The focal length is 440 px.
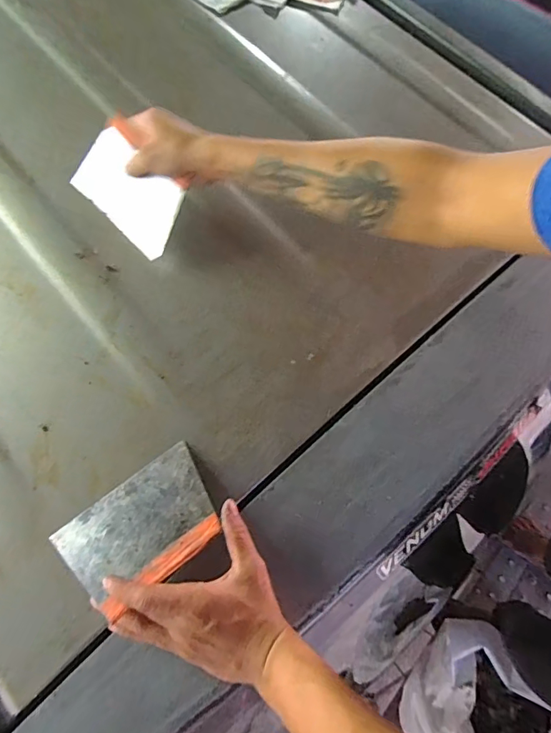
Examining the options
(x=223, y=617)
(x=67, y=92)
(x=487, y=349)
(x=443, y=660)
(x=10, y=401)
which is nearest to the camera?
(x=223, y=617)

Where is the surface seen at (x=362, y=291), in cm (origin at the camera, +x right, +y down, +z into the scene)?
(10.4, -9.1, 52.7)

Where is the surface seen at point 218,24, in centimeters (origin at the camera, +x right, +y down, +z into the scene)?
(-9.1, -55.0, 66.5)

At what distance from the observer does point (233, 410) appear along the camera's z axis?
1.549ft

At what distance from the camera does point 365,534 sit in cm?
44.8

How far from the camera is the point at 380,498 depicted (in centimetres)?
45.5

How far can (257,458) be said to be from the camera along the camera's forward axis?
0.460 meters

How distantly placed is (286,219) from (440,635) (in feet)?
3.264

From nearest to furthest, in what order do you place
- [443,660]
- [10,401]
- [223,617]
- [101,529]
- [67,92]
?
1. [223,617]
2. [101,529]
3. [10,401]
4. [67,92]
5. [443,660]

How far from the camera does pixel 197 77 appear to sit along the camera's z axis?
0.621 meters

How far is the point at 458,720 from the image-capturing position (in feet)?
3.116

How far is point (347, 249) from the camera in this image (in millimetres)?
533

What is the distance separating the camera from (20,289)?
50.2 cm

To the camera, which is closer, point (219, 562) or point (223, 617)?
point (223, 617)

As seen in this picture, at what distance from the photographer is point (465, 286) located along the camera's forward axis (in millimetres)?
532

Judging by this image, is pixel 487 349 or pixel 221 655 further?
pixel 487 349

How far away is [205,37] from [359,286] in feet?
1.634

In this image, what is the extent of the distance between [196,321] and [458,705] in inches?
38.15

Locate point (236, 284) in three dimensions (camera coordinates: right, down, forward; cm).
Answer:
(-4.7, -9.9, 52.0)

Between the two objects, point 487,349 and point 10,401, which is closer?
point 10,401

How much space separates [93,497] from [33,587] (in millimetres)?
92

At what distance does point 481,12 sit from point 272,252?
1.967 meters

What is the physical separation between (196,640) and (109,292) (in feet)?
1.182
